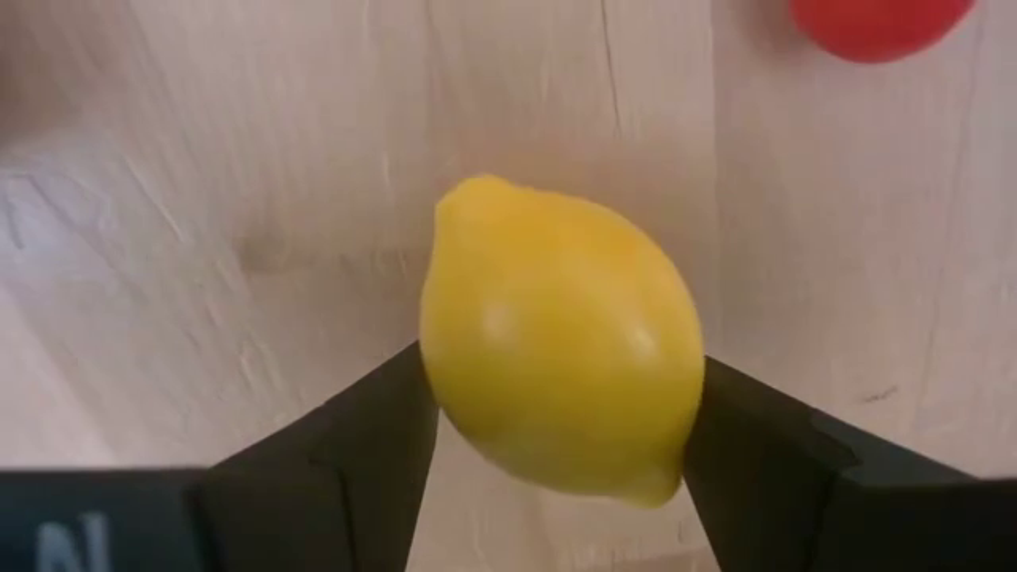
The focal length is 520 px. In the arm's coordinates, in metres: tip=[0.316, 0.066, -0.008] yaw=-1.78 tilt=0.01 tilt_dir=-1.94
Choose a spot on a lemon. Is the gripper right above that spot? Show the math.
Lemon: at (560, 337)
Going straight down, the gripper lands at: (557, 370)
Offset right in the image ≈ -0.003 m
Offset up in the image ≈ 0.021 m
Image right, in the arm's axes = (cos(yaw), sin(yaw)) = (cos(-1.78), sin(-1.78)) = (-0.208, -0.978)
Image up, in the arm's axes = (-sin(yaw), cos(yaw)) = (0.978, -0.208)
Move = offset right × image right + offset up × image up = -0.003 × (-0.208, -0.978) + 0.021 × (0.978, -0.208) = (0.021, -0.001) m
Target = tip + move = (0.316, 0.066) + (0.021, -0.001) = (0.337, 0.065) m
Length of the move = √(0.021² + (-0.001)²) = 0.021 m
Lined up (within 0.02 m)? 0.021 ≥ 0.02, so no
